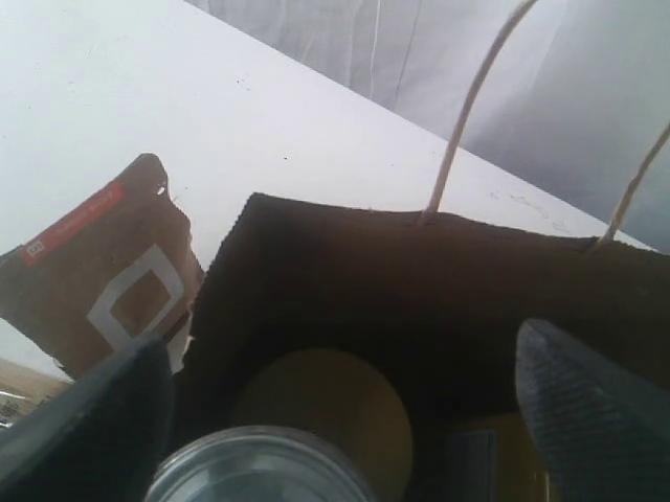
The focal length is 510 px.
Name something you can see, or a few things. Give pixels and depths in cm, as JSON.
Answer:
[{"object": "tan jar lid", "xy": [326, 409], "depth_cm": 25.8}]

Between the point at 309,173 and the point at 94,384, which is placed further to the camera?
the point at 309,173

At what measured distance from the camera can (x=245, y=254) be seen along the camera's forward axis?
0.202m

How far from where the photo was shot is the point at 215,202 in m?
0.530

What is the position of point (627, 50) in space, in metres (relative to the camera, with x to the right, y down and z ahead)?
(0.279, -0.170, 0.495)

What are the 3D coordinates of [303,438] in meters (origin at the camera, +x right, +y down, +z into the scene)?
(-0.008, 0.056, 0.137)

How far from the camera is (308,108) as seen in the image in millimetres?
620

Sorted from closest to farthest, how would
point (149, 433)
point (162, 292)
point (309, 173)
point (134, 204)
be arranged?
point (149, 433), point (134, 204), point (162, 292), point (309, 173)

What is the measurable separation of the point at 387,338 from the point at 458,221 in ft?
0.410

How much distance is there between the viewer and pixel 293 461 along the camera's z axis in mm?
136

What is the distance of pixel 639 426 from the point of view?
75 millimetres

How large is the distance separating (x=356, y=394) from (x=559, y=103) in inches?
17.67

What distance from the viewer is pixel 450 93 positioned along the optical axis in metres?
0.673

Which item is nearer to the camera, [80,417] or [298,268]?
[80,417]

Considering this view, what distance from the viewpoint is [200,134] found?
58.3 cm

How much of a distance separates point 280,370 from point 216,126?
1.286 ft

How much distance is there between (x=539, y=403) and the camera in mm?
106

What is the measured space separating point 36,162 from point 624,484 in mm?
595
